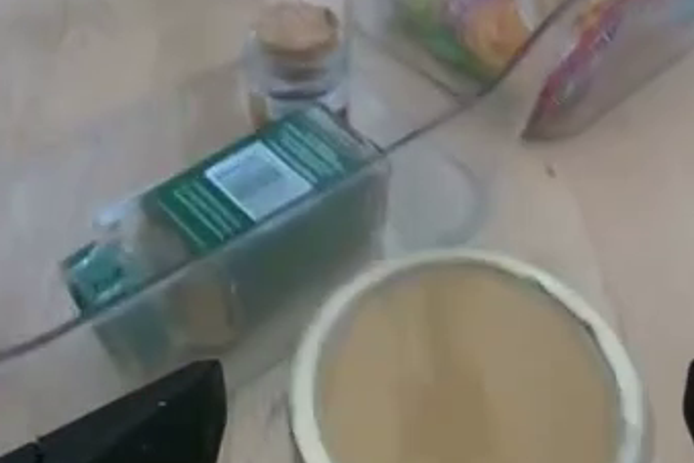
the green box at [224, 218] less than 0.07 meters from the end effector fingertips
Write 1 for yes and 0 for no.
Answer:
0
